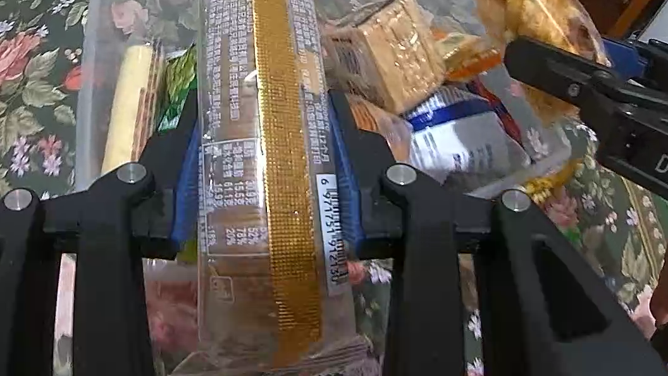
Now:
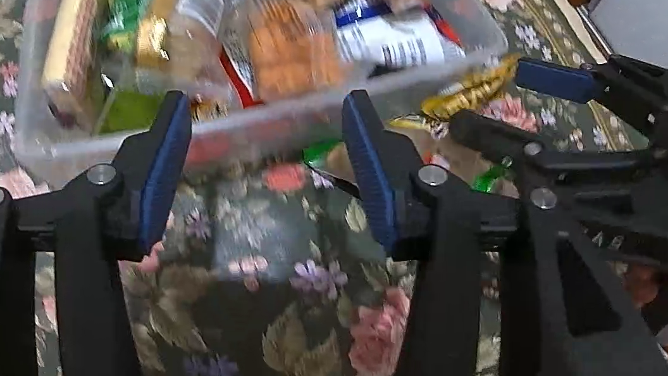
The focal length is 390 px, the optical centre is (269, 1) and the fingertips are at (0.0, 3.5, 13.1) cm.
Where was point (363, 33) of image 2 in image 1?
[435, 139]
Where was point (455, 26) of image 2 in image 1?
[521, 124]
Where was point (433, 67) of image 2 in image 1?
[499, 173]
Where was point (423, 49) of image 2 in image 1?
[491, 154]
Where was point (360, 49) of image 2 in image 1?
[432, 157]
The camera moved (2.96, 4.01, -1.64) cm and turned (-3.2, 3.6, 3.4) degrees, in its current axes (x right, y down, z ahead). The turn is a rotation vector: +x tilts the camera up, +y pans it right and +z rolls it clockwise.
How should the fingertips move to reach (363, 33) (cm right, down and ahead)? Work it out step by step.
Match in image 1: (435, 139)
Lens distortion: too large to triangulate
Estimated depth ≈ 21.3 cm
Right of the camera ≈ 5.3 cm
Down from the camera ≈ 1.8 cm
From the fingertips = (right, down, depth) - fingertips = (5.3, 1.8, 21.3) - (0.0, 3.5, 13.1) = (5.3, -1.7, 8.2) cm
Between the fingers? no
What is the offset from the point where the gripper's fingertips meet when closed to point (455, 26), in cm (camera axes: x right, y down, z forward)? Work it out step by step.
Match in image 1: (521, 124)
Lens distortion: too large to triangulate
Estimated depth ≈ 22.9 cm
Right of the camera ≈ 12.0 cm
Down from the camera ≈ 1.6 cm
From the fingertips = (right, down, depth) - fingertips = (12.0, 1.6, 22.9) - (0.0, 3.5, 13.1) = (12.0, -1.9, 9.8) cm
Between the fingers? no
